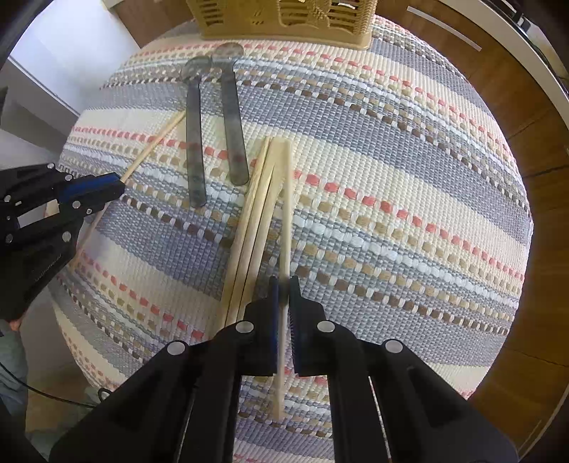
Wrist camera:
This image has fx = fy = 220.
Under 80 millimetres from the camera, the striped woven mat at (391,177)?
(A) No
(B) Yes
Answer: (A)
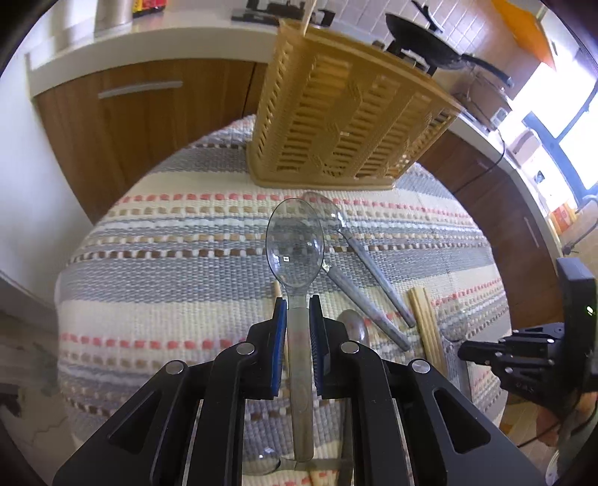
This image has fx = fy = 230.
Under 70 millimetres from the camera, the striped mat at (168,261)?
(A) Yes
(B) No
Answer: (B)
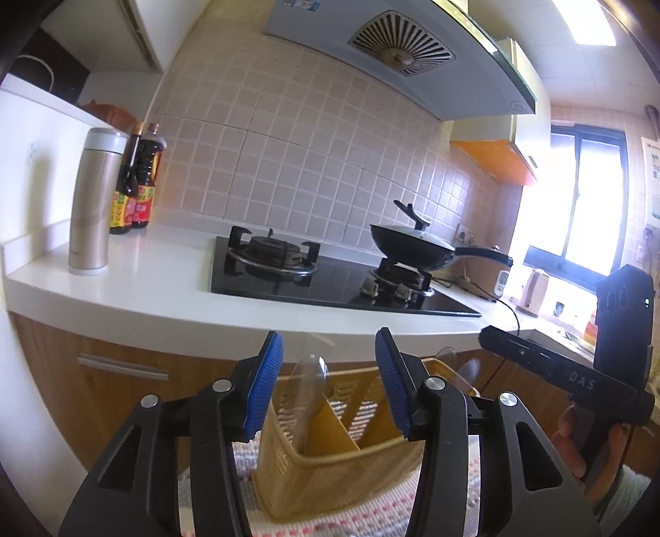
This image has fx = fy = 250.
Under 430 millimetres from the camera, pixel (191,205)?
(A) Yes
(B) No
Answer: (B)
